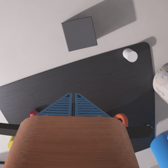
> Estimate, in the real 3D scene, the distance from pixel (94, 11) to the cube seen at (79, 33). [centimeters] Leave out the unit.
6.2
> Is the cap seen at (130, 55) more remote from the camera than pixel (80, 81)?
no
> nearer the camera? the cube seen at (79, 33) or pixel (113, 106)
cube seen at (79, 33)
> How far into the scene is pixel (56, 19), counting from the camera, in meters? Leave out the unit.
0.236
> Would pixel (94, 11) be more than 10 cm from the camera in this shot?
yes
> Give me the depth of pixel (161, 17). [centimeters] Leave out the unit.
24.5
